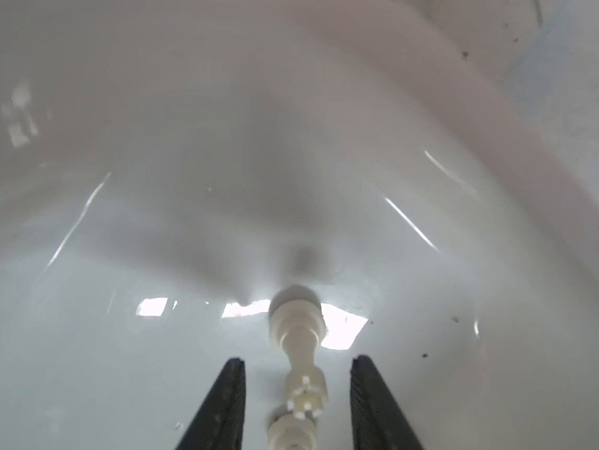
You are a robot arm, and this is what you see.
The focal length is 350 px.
The camera is separated from the spot at pixel <569, 40> by 94 mm.
Checking the spot at pixel <255, 361> against the spot at pixel <542, 21>, the one with less depth is the spot at pixel <542, 21>.
The scene depth at the spot at pixel <204, 184> is 98 mm.
The spot at pixel <406, 236> appears at a camera distance of 110 mm.
The spot at pixel <300, 246> appears at a camera distance of 108 mm.
